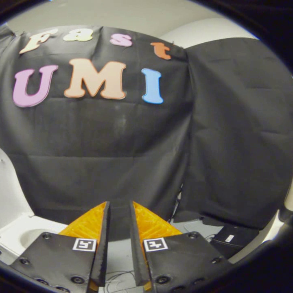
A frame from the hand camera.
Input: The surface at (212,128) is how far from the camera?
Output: It's about 868 mm away.
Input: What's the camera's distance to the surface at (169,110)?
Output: Around 854 mm.
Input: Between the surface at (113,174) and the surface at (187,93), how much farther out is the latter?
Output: That's about 172 mm.
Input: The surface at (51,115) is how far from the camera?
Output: The depth is 565 mm.
